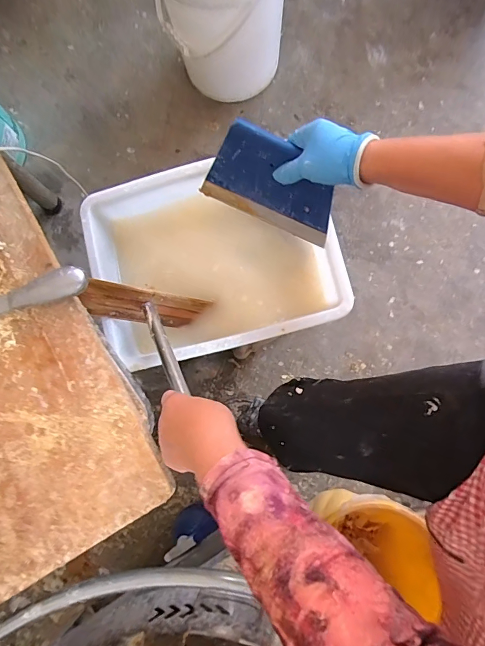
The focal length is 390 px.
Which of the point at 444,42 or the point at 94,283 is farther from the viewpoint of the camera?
the point at 444,42

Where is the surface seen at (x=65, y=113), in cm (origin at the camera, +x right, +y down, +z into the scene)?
(-50.2, -59.5, 111.1)

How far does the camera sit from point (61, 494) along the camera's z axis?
39.9 centimetres

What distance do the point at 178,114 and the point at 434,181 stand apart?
2.996 feet

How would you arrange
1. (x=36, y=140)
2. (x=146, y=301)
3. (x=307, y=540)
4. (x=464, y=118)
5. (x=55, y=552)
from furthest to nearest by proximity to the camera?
(x=36, y=140) > (x=464, y=118) > (x=146, y=301) > (x=55, y=552) > (x=307, y=540)

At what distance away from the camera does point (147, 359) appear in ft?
1.851

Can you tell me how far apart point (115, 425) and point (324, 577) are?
0.246 metres

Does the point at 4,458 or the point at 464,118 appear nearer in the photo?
the point at 4,458

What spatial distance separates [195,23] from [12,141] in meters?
0.566

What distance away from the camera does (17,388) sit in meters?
0.419

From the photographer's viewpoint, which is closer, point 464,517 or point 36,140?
point 464,517

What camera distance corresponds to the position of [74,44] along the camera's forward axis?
1.152m

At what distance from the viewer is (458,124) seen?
0.987m

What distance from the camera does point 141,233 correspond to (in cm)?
63.7

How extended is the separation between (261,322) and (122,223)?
0.898 feet

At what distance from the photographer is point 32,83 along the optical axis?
3.697 feet

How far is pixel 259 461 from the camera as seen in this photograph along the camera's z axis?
32.2 cm

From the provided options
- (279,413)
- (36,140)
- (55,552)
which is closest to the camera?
(55,552)

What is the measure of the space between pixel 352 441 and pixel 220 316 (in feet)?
0.924

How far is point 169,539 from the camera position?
0.908 m

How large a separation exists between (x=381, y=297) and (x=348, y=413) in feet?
1.859

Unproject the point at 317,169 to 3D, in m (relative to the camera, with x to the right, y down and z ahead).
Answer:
(0.085, -0.172, 0.440)

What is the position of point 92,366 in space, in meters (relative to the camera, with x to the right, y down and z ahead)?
(-0.161, 0.046, 0.420)
